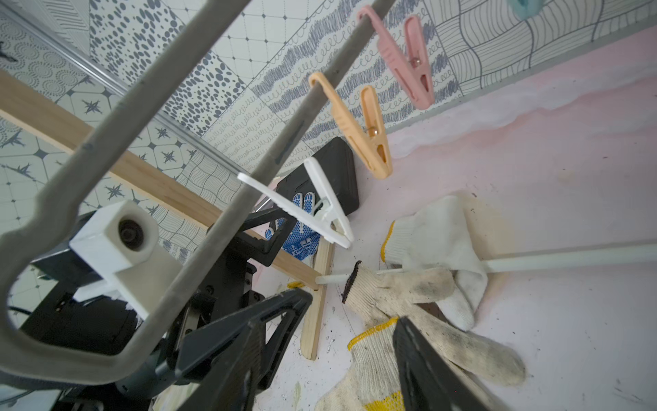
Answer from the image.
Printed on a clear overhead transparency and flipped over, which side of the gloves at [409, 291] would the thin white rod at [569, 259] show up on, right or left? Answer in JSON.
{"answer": "left"}
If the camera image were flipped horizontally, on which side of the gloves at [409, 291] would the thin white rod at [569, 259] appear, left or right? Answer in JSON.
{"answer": "left"}
